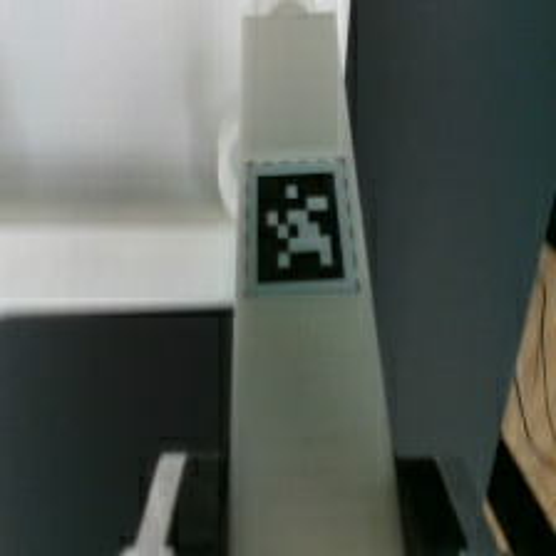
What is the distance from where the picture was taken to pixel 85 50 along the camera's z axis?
0.199 meters

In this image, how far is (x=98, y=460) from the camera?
0.865 feet

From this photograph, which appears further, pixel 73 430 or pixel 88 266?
pixel 73 430

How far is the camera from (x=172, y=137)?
0.708 ft

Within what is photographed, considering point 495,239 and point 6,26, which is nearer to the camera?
point 6,26

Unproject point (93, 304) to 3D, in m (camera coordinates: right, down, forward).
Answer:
(-0.097, 0.009, 0.203)

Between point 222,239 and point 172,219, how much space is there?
0.028 metres

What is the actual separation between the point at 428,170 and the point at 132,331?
0.194 m

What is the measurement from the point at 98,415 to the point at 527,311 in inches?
12.07

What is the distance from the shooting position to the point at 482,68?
9.38 inches

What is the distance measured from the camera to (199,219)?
0.210 m

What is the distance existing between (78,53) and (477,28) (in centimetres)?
22.1

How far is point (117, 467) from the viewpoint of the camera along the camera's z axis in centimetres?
26.8

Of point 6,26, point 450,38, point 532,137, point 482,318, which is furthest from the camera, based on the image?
point 482,318

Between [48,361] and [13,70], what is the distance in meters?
0.097

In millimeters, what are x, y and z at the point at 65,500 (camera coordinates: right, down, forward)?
(-147, 87, 268)

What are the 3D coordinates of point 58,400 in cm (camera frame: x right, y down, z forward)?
(-14.0, 4.5, 24.7)

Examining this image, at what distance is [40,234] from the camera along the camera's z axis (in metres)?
0.194

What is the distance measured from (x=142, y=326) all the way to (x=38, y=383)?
0.066 m

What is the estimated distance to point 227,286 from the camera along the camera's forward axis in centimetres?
21.1

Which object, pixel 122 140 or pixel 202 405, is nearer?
pixel 122 140

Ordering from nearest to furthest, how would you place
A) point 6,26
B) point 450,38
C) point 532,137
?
point 6,26 < point 450,38 < point 532,137

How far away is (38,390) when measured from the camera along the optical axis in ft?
0.798
